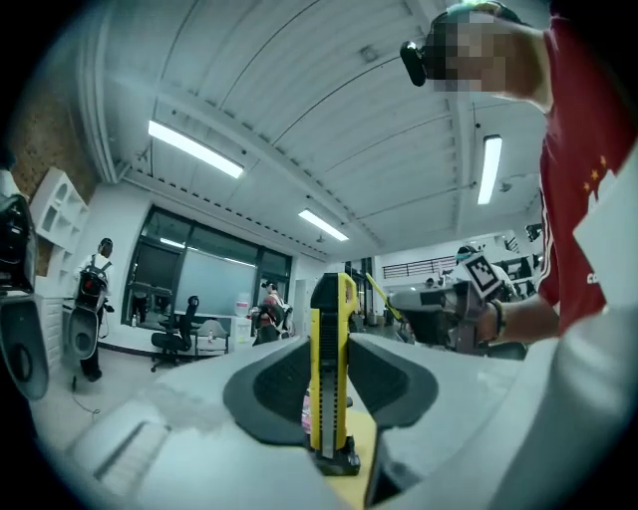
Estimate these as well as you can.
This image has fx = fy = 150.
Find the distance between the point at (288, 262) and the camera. 429.9cm.
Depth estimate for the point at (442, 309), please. 18.3cm.
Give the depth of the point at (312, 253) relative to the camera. 449.2cm.
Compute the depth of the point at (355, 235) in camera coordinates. 362.8cm.
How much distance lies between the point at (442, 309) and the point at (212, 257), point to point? 359.7cm.
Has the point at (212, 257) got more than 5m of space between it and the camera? No.
